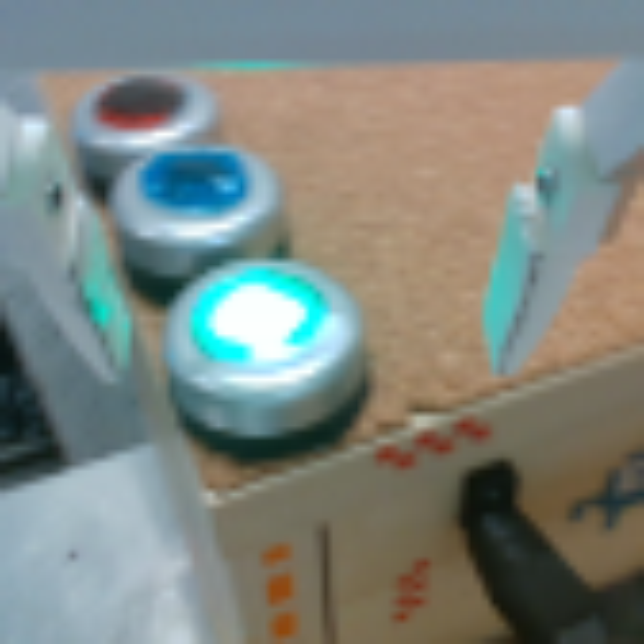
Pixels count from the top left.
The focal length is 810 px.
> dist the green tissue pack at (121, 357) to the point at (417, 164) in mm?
not found
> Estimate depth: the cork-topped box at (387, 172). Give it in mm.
389
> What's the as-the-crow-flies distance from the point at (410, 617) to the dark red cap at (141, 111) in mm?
263
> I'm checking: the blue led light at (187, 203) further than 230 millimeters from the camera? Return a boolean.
true
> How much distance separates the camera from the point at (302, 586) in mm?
323
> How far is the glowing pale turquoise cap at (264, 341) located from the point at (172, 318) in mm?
36
